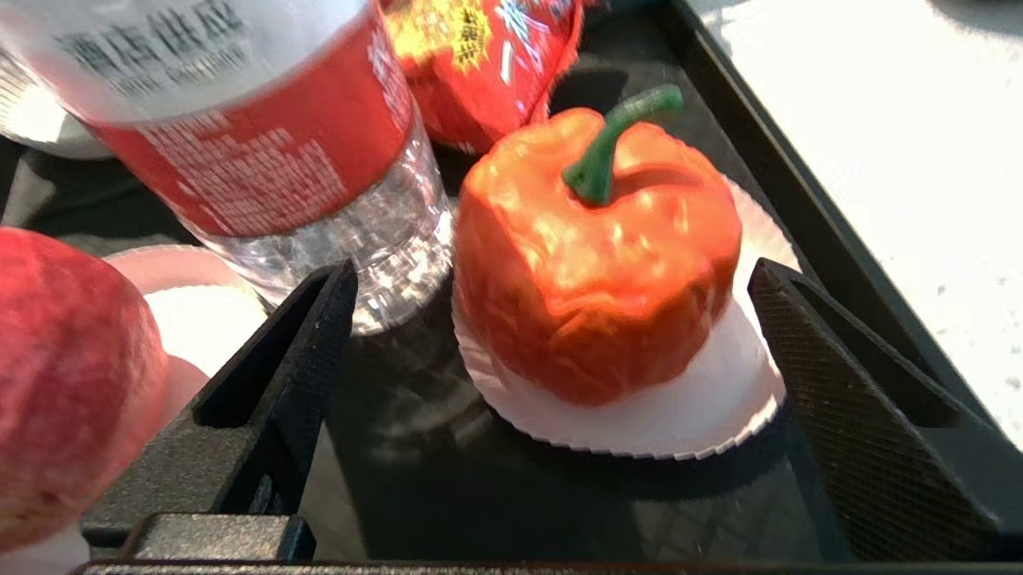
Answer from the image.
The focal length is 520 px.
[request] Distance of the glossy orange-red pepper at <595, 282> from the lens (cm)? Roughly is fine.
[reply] The depth is 11 cm.
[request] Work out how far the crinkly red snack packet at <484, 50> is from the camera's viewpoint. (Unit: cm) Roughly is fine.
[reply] Looks like 17 cm.
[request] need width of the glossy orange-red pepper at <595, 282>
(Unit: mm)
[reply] I'd say 75 mm.
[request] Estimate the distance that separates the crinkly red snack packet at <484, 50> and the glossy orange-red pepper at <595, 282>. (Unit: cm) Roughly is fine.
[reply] Somewhere around 10 cm.
